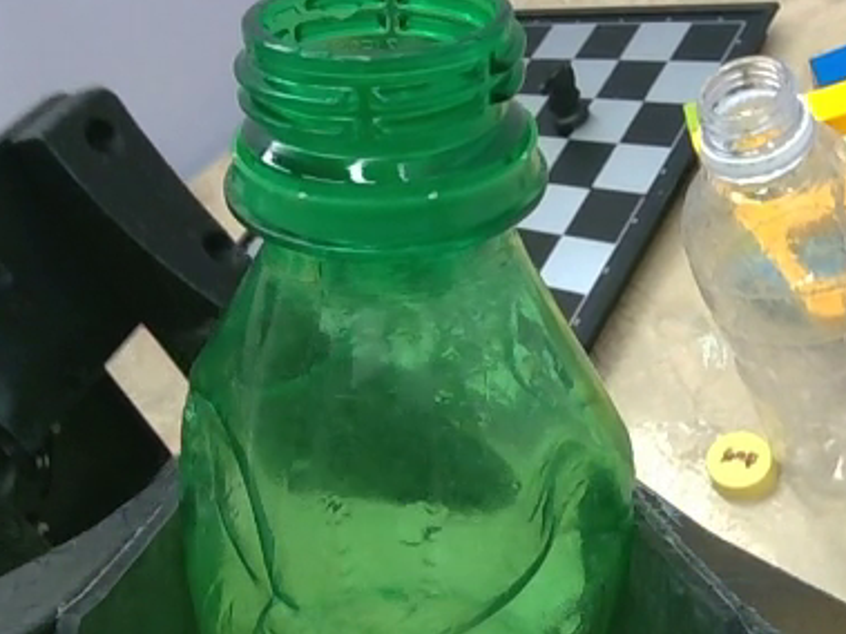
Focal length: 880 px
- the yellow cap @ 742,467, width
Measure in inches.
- Approximately 1.2 in
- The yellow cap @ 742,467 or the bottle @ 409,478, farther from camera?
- The yellow cap
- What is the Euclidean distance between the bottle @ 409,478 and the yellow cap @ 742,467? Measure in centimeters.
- Approximately 32.8 cm
